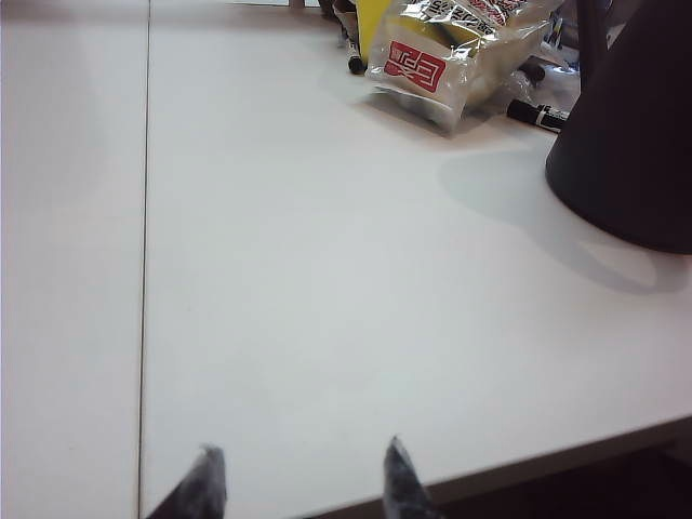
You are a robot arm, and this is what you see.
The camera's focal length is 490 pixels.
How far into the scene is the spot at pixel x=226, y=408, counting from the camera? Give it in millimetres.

217

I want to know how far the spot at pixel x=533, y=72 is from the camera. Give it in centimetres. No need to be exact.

56

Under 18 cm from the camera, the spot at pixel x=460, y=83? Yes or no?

No.

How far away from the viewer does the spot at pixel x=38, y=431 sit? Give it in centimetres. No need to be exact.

20

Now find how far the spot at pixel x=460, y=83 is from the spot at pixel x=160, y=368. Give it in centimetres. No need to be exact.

33

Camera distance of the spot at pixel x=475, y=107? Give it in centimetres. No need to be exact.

49

